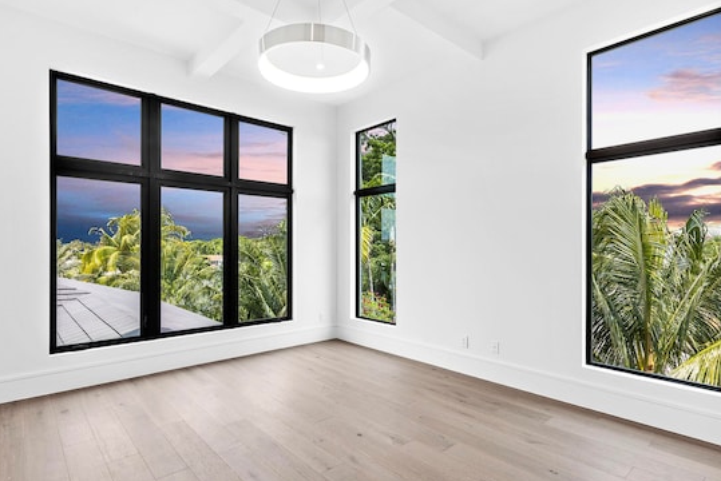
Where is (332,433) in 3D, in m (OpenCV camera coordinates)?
(-0.20, 1.33, 2.77)

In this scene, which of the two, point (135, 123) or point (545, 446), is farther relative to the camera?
point (135, 123)

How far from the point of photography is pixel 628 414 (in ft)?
10.2

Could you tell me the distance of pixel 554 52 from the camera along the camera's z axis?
3.62 meters

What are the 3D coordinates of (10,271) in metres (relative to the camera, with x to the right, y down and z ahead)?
(-2.86, 0.26, 3.16)

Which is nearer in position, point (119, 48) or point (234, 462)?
point (234, 462)

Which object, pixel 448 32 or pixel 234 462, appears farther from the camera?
pixel 448 32

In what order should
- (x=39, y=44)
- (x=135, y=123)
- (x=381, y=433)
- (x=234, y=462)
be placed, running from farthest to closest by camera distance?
(x=135, y=123)
(x=39, y=44)
(x=381, y=433)
(x=234, y=462)

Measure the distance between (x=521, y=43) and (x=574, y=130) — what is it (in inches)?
39.4

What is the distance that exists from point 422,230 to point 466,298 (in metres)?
0.91

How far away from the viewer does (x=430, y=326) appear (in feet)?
14.8

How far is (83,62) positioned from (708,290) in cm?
532

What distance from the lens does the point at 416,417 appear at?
3078 millimetres

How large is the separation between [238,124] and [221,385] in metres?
2.94

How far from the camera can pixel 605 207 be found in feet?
11.3

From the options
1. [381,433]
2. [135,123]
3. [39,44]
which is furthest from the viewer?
[135,123]

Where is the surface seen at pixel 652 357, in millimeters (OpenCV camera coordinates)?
(2171, 879, 3183)

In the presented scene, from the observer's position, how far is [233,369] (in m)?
4.15

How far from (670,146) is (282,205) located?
3.89 metres

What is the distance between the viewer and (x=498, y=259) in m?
3.94

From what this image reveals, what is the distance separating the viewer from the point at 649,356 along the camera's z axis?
320 centimetres

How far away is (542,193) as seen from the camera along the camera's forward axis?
367cm

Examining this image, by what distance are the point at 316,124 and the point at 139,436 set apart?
4153mm
